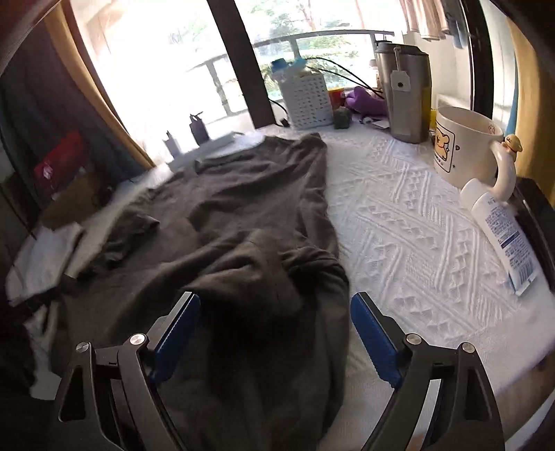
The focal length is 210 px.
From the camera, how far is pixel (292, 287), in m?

roughly 0.152 metres

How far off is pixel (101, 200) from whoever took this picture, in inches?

roughly 19.1 inches

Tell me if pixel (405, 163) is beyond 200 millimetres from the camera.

yep

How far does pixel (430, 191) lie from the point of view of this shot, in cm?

roughly 20.0 centimetres

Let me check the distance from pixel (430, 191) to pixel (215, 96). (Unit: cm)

roughly 202.6 centimetres

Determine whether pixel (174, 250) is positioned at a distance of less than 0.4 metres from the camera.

yep

